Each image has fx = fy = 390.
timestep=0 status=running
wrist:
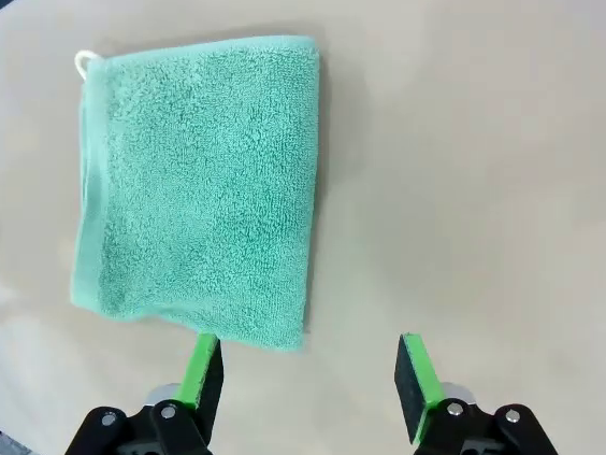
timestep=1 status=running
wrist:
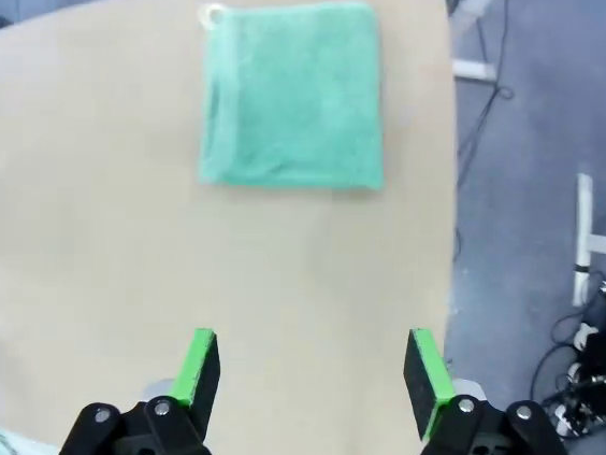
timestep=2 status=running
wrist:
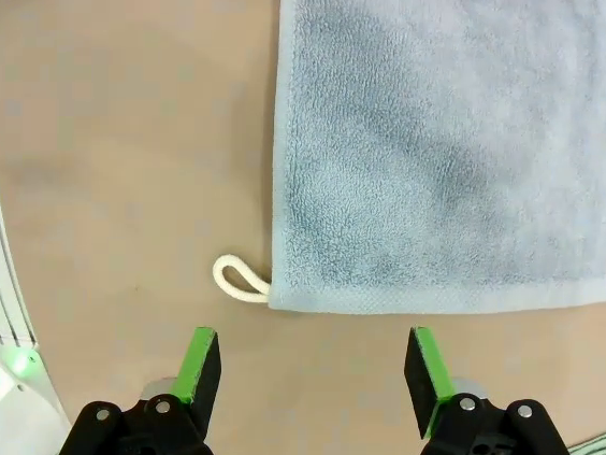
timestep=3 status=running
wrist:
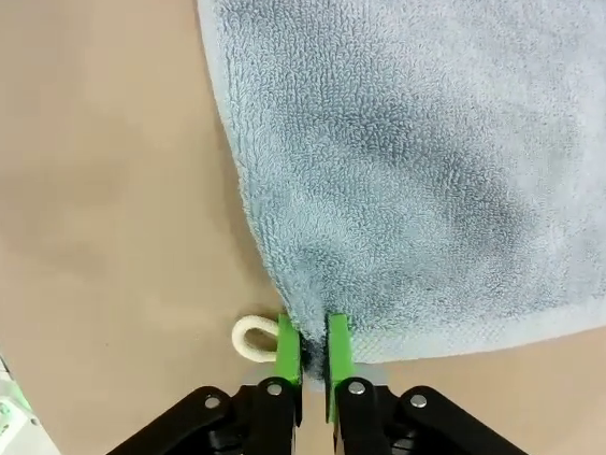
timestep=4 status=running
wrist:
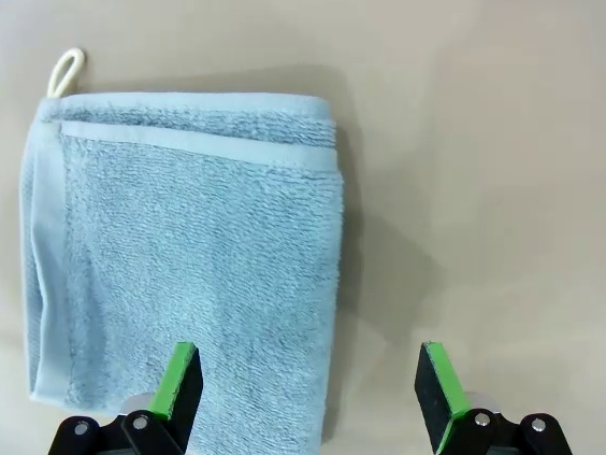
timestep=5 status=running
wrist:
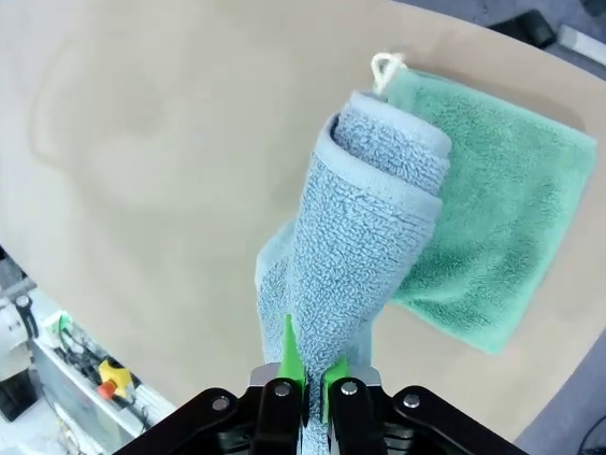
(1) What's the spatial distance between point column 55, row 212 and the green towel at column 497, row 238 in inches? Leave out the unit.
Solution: 25.2
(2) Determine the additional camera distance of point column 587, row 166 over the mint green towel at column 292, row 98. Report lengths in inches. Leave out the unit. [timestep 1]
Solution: 34.8
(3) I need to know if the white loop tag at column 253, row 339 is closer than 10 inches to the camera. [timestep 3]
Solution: Yes
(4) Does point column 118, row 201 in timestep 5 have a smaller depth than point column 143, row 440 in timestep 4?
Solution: No
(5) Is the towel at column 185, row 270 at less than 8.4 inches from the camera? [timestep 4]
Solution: Yes
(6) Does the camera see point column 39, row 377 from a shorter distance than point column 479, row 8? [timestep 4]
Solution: No
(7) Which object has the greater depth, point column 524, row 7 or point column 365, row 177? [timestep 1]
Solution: point column 524, row 7
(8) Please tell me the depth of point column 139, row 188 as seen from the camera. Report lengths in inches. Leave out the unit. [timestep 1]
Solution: 15.1
